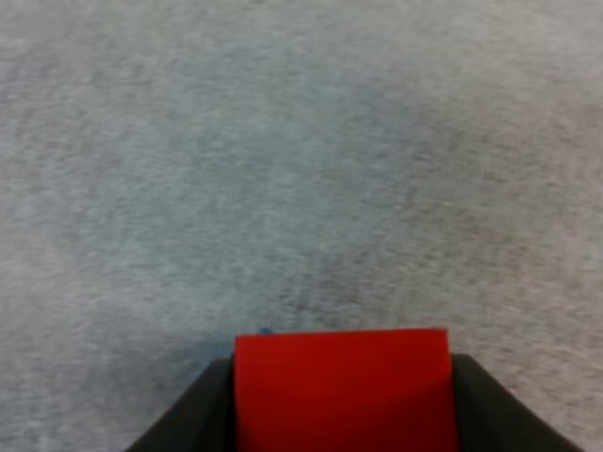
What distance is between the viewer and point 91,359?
0.620 feet

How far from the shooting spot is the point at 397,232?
208 millimetres

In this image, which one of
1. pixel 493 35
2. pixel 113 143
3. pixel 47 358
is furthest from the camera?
pixel 493 35

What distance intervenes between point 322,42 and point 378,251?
0.086 metres

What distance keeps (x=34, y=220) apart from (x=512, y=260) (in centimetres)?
16.9

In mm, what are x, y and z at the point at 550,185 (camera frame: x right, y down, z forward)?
(91, -18, 217)

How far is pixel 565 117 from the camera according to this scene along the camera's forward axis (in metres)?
0.225

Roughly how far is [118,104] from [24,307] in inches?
3.11

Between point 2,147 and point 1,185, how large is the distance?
0.57 inches

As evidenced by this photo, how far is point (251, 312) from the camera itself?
19.7 cm

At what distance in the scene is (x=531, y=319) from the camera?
203 mm

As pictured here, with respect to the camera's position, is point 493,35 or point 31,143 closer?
point 31,143

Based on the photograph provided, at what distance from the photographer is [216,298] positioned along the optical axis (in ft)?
0.646

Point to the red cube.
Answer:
(342, 386)

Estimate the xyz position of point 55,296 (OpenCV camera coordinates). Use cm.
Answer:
(-8.5, 2.1, 19.3)

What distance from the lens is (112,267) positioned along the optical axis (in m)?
0.197

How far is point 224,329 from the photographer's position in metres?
0.195
